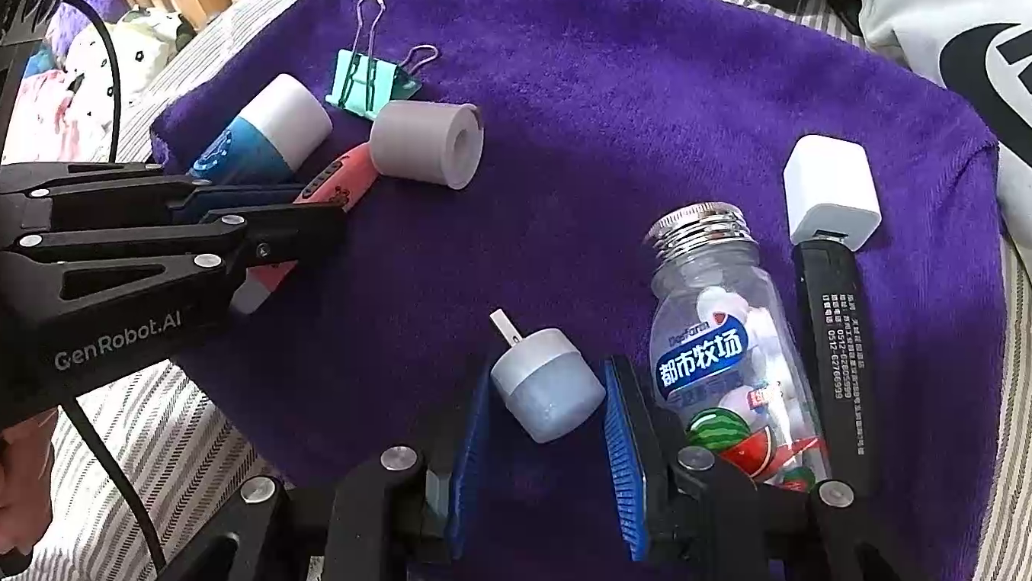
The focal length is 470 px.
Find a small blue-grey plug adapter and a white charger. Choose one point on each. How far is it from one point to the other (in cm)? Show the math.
Small blue-grey plug adapter: at (550, 388), depth ≈ 10.7 cm
White charger: at (832, 190), depth ≈ 12.1 cm
Offset across the image ≈ 9.8 cm
Depth offset = 12.1 − 10.7 = 1.4 cm
Straight-line distance = √(offset across the image² + depth offset²) = √(9.8² + 1.4²) = 9.9 cm
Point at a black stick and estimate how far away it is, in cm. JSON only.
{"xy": [836, 327], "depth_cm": 11.4}
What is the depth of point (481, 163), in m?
0.168
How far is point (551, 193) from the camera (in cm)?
15.8
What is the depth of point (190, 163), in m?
0.167
